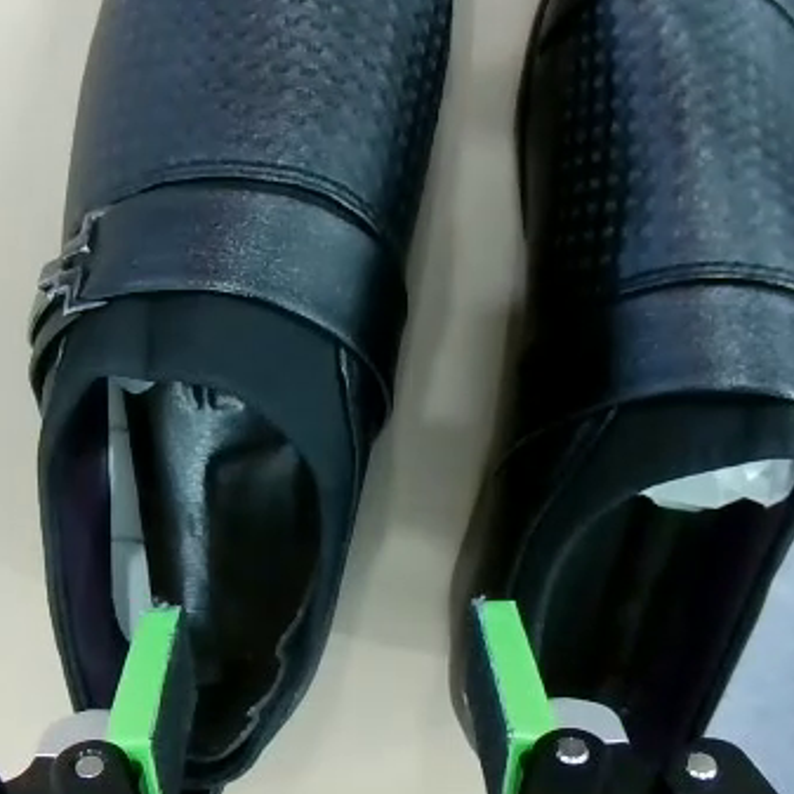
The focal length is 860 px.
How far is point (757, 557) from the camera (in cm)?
17.9
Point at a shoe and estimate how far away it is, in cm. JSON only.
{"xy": [220, 307], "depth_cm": 14.5}
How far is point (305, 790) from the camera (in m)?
0.301
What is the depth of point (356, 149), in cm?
15.9
